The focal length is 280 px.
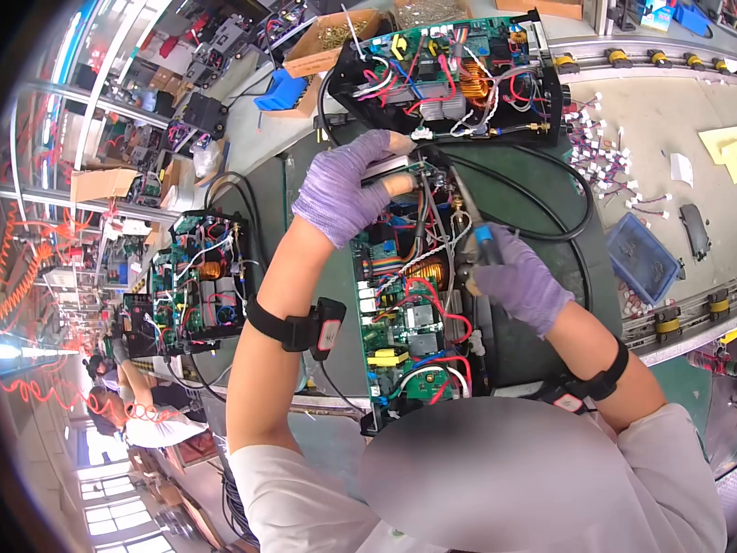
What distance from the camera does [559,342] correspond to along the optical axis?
23.1 centimetres

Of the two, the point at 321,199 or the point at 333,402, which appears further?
the point at 333,402

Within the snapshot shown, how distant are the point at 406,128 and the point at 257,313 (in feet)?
1.263

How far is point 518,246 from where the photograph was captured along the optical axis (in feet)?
0.802

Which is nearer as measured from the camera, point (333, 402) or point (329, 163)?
point (329, 163)

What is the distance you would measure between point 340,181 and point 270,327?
0.148 meters

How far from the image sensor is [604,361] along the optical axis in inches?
7.78

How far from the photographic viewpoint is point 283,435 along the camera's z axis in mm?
273

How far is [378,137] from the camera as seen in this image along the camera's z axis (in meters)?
0.223

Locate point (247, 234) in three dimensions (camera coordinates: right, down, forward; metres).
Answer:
(-0.325, -0.109, 0.703)

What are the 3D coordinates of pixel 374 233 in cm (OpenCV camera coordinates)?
(0.6, -4.9, 32.2)

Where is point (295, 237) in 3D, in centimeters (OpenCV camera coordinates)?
(-6.9, -3.6, 26.0)

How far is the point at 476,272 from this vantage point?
0.247m

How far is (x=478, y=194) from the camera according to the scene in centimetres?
41.2

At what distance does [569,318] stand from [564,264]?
17.9 cm

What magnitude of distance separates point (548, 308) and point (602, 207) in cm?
35.4

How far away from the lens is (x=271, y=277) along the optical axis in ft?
0.873

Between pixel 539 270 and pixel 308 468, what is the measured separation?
31.1cm

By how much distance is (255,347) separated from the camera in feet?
0.835

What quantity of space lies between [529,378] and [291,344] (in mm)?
344
